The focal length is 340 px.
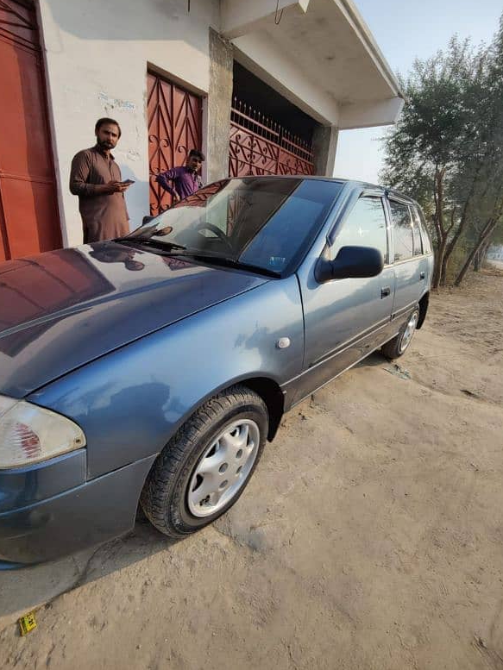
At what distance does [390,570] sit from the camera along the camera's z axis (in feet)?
4.88

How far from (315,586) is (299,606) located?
11cm

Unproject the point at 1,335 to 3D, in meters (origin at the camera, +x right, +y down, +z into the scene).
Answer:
(-0.86, 0.00, 1.15)

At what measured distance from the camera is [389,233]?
2.70 m

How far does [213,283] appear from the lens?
1520 mm

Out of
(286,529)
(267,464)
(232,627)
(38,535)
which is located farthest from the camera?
(267,464)

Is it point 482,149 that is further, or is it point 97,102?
point 482,149

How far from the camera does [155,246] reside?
6.85ft

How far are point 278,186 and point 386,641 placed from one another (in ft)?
7.74

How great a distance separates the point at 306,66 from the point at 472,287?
774 cm

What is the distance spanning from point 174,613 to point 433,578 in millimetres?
1105

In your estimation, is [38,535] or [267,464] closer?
[38,535]

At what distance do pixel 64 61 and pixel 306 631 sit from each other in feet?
16.7

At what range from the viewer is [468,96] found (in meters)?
7.72

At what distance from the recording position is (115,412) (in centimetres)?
104

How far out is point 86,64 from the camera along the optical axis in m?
3.70

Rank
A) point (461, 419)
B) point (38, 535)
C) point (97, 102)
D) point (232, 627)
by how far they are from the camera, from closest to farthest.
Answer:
point (38, 535) < point (232, 627) < point (461, 419) < point (97, 102)

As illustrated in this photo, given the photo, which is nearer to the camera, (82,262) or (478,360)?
(82,262)

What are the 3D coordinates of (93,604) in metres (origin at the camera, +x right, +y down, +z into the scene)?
(-0.59, 1.01, 1.26)

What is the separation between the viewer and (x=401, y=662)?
1.19 m

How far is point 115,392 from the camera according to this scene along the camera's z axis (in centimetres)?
105

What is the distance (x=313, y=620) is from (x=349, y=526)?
1.62 feet

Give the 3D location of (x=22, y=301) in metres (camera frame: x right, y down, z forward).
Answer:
(-0.94, -0.14, 1.36)
